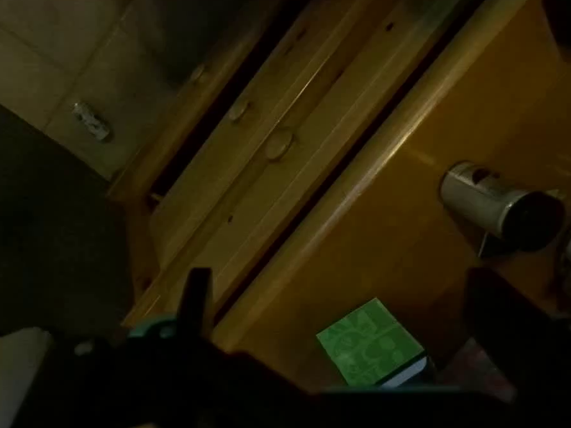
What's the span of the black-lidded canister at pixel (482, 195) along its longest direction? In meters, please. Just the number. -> 0.100
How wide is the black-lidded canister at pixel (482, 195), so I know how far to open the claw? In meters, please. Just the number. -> 0.039
